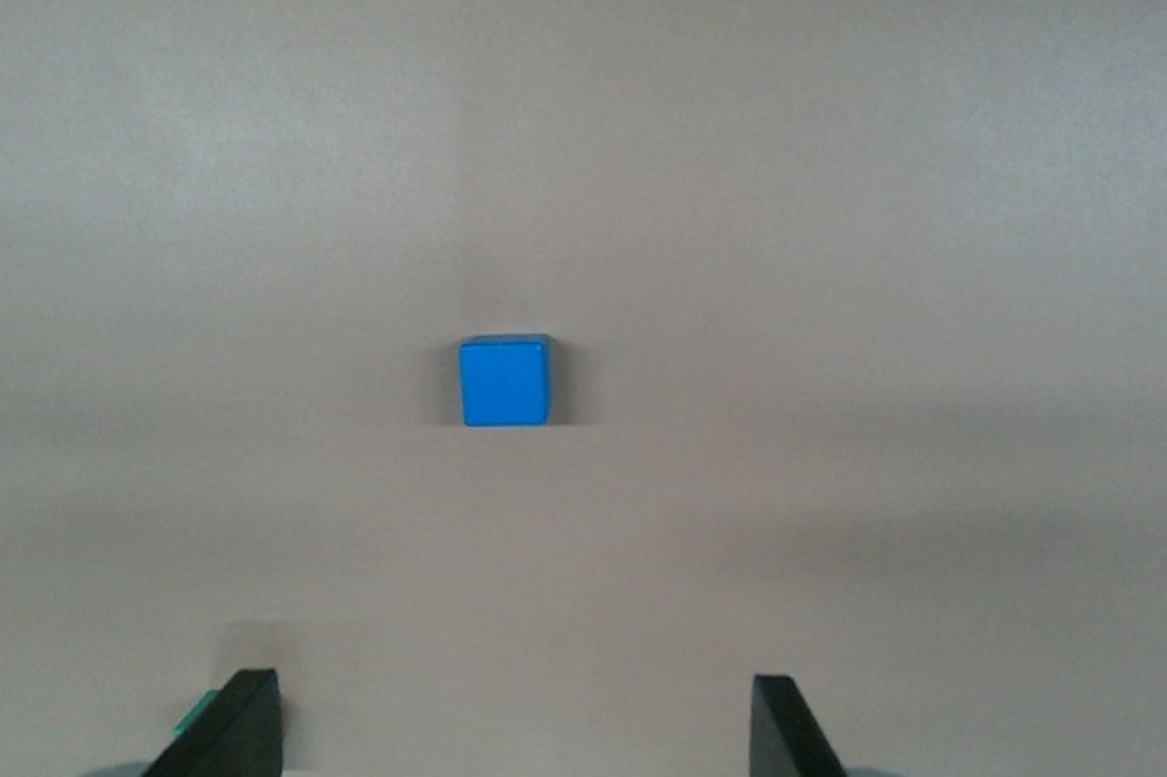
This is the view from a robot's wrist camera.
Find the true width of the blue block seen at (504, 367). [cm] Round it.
I'd say 5cm.
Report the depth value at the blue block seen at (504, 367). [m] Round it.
It's about 0.48m away.
